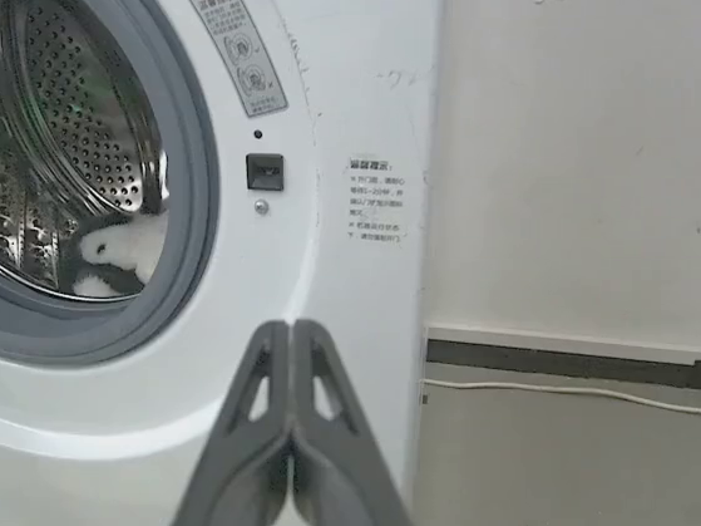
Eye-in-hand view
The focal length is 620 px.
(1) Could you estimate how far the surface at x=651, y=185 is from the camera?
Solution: approximately 84.4 centimeters
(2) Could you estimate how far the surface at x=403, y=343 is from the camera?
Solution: approximately 37.4 centimeters
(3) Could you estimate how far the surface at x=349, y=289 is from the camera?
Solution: approximately 36.6 centimeters
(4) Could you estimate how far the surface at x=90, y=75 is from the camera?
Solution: approximately 72.9 centimeters
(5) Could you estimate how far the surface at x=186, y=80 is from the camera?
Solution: approximately 35.2 centimeters
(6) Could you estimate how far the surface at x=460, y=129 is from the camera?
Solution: approximately 85.2 centimeters
